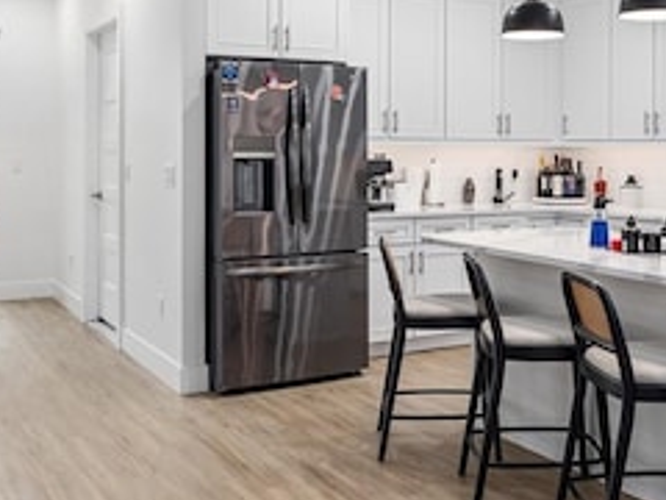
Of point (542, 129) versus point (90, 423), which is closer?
point (90, 423)

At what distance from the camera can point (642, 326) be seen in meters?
3.51

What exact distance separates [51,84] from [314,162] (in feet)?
12.5

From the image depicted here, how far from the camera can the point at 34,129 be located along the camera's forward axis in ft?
25.7

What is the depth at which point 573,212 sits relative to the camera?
21.4 feet

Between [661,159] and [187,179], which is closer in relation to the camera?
[187,179]

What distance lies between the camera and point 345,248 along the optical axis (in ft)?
17.5

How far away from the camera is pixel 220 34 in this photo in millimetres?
5015

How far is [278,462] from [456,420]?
1.06 meters

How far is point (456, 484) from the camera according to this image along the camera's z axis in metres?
3.81

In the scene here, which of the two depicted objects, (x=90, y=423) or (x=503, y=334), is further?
(x=90, y=423)

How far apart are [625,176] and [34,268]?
17.1ft

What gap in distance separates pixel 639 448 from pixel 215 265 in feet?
8.01

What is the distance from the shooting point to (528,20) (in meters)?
3.97

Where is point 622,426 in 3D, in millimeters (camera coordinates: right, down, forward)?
(923, 546, 2872)

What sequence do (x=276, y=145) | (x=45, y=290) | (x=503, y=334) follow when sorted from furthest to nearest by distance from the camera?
(x=45, y=290), (x=276, y=145), (x=503, y=334)

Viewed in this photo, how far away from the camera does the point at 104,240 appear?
22.4ft

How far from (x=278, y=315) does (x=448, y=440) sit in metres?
1.29

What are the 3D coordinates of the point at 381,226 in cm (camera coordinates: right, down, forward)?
(33, -18, 592)

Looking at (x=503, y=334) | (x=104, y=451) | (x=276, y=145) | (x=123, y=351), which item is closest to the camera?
(x=503, y=334)

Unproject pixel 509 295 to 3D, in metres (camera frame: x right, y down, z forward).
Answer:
(0.84, 0.20, 4.24)

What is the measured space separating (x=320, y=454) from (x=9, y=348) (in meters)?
2.97

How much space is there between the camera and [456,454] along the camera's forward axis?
4.18 m
